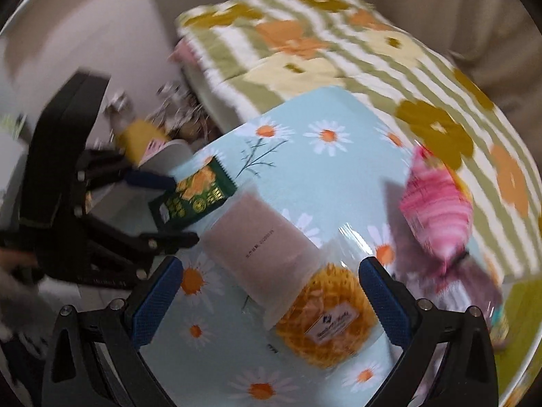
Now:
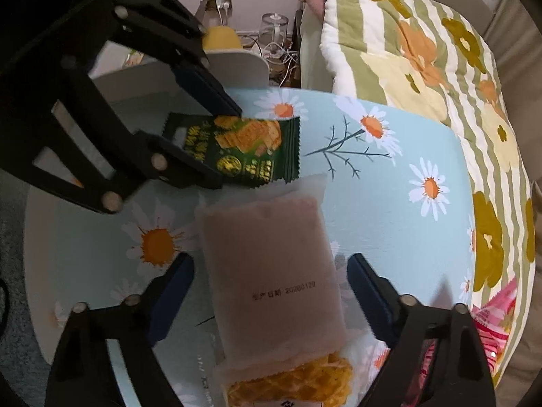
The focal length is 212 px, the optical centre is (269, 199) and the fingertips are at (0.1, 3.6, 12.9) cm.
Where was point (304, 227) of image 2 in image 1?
[253, 209]
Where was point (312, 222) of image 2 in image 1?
[256, 204]
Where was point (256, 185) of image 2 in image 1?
[218, 206]
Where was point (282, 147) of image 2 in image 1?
[218, 177]
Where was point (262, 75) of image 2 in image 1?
[184, 151]
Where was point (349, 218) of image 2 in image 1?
[283, 191]
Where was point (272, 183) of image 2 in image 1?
[227, 202]
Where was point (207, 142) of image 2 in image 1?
[180, 202]
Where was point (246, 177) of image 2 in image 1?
[210, 204]
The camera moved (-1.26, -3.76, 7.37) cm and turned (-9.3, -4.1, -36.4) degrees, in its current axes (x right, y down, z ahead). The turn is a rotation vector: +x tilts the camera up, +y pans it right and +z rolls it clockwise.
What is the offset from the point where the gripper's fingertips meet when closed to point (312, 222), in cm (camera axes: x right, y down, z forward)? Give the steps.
Same point in image 1: (256, 204)
Lens distortion: small
Corrected for the turn = (256, 204) rotated by (9.3, 4.1, 36.4) degrees = (280, 168)
Parallax in y = 168 - 222 = -54 px
Pixels from centre = 168 - 199 = -31 px
Depth = (focal length · move down - pixels from centre · move ahead) / parallax = (212 · (-3.76) - (-31) · 7.37) / (-54) = (-797.12 - (-228.47)) / (-54) = -568.65 / (-54) = 10.5 cm
Right of the camera = (x - centre x) · depth / focal length = (312 - 269) · 10.5 / 212 = 2.1 cm
Down from the camera = (y - centre y) · depth / focal length = (222 - 199) · 10.5 / 212 = 1.1 cm
Offset = (right, down, depth) - fingertips = (2.1, 1.1, 10.5) - (0.1, 3.6, 12.9) = (2.0, -2.5, -2.4) cm
Between the fingers? no
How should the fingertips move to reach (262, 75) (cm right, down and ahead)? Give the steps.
Same point in image 1: (184, 151)
Lens distortion: too large to triangulate
Estimated depth ≈ 13.4 cm
Right of the camera ≈ -0.5 cm
Down from the camera ≈ -8.9 cm
Offset = (right, down, depth) - fingertips = (-0.5, -8.9, 13.4) - (0.1, 3.6, 12.9) = (-0.6, -12.5, 0.5) cm
Between the fingers? no
